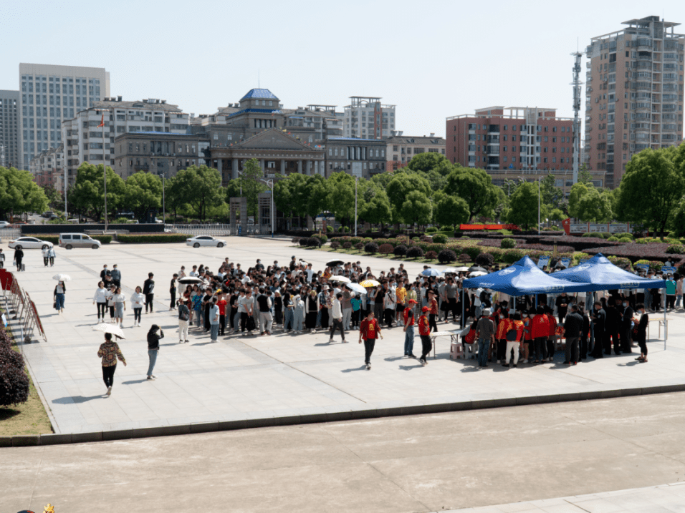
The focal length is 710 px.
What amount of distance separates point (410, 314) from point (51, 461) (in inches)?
373

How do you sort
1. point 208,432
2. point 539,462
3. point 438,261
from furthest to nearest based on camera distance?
1. point 438,261
2. point 208,432
3. point 539,462

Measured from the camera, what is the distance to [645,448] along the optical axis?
1149 centimetres

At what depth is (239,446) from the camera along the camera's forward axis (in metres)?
11.9

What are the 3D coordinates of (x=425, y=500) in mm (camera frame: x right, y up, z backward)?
(1100, -3246, -9436)

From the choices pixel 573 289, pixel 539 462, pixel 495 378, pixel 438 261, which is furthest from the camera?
pixel 438 261

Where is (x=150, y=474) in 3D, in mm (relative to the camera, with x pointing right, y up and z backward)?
(-2831, -3217, -10524)

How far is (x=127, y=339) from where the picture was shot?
21388mm

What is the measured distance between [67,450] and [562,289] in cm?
1321

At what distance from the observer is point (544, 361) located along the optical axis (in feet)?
59.9

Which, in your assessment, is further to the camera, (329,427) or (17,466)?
(329,427)

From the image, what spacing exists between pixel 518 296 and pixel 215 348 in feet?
29.5

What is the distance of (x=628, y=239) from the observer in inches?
2312

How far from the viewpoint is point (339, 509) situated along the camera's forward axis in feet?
30.1

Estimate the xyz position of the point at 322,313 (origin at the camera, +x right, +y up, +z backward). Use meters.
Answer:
(-0.66, -1.87, -23.22)

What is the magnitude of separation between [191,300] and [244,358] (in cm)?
591

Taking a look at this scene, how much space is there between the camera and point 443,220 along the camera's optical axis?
250 ft

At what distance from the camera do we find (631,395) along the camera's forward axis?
15.4 m

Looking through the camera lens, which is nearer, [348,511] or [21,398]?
[348,511]

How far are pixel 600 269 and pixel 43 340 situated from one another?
16.6 m

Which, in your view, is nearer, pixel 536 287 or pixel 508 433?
pixel 508 433

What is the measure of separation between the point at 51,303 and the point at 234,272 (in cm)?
749

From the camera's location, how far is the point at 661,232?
57307 millimetres
